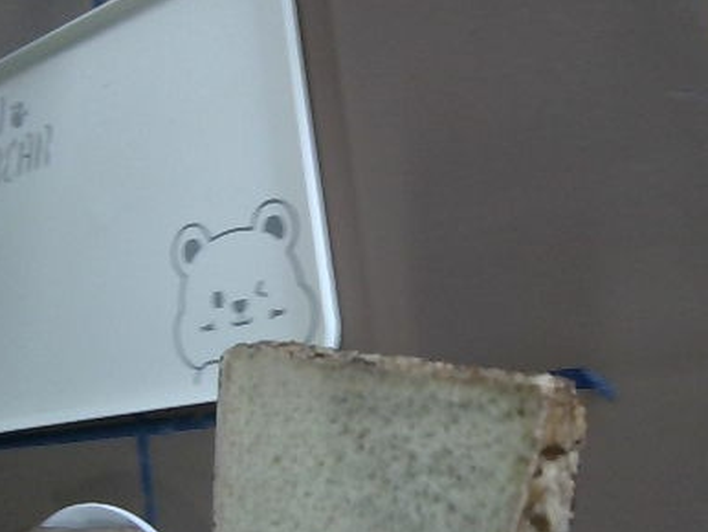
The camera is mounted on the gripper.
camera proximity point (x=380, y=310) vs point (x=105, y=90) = point (x=380, y=310)
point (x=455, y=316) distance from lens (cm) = 41
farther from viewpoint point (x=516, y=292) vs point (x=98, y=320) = point (x=98, y=320)
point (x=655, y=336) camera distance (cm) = 35
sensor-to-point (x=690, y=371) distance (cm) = 34
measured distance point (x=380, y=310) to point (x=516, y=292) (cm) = 8
